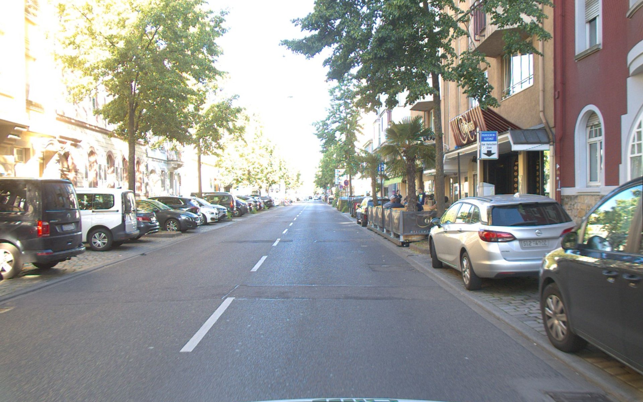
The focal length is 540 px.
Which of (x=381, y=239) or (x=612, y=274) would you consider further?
(x=381, y=239)

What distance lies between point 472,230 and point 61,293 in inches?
277

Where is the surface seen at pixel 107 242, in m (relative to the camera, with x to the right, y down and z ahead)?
(-6.56, 1.26, 16.15)

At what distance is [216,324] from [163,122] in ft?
60.0

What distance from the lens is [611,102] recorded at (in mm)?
13402

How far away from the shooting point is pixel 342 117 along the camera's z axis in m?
50.7

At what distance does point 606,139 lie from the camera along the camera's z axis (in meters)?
13.7

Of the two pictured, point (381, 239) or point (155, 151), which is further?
point (155, 151)

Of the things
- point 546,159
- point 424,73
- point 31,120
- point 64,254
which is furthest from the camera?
point 31,120

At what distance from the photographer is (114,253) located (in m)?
15.2

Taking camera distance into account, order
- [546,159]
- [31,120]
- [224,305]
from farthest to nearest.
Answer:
[31,120]
[546,159]
[224,305]

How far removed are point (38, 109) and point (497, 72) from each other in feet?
65.3

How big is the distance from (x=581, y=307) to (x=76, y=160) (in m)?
27.6

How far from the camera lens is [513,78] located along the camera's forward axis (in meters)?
20.3

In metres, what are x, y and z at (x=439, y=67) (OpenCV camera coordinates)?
(2.85, -3.15, 13.69)

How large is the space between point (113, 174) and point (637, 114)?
29.2m

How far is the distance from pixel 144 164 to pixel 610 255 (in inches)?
1504

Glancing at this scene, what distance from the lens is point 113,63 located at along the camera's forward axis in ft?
60.1

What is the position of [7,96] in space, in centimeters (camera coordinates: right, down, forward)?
(-1206, -364, 2045)

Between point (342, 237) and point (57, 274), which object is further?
point (342, 237)

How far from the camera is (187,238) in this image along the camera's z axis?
2055 cm

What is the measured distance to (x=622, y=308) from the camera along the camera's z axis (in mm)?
4177

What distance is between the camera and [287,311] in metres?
7.29
